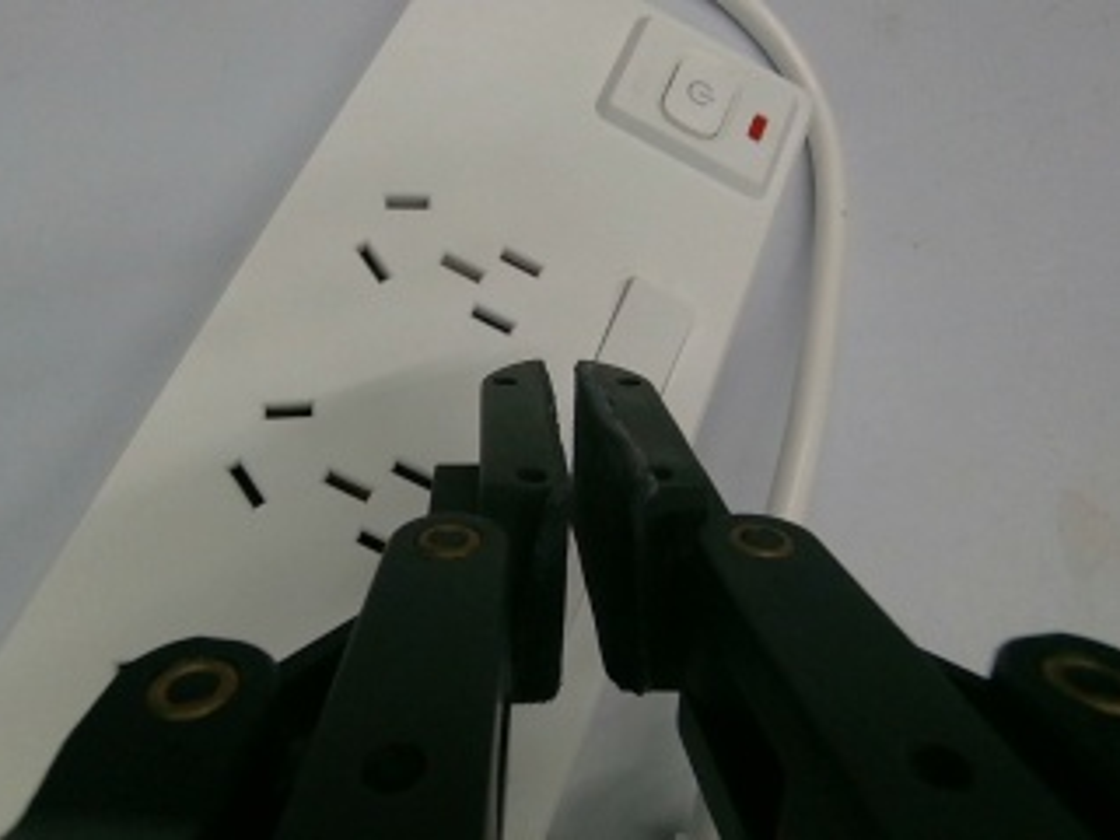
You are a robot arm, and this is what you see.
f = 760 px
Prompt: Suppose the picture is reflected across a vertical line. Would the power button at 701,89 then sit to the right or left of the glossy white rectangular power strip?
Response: Left.

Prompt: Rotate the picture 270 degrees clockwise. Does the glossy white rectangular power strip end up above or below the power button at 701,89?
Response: Below.

